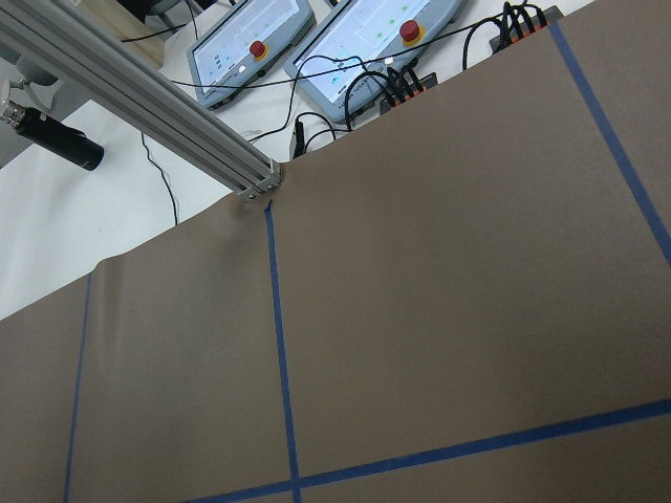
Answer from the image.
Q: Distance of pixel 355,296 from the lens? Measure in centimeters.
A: 54.2 cm, roughly.
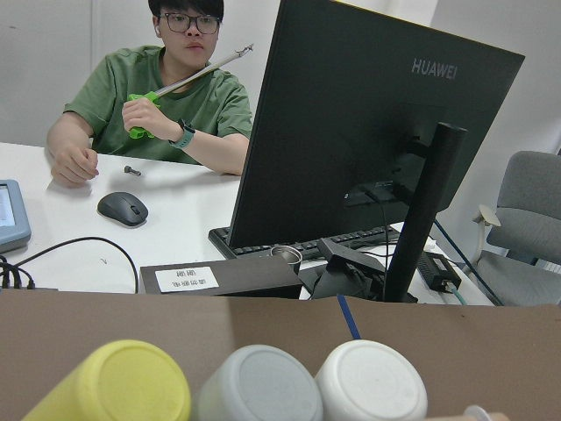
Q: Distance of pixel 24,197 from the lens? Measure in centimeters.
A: 80.1 cm, roughly.
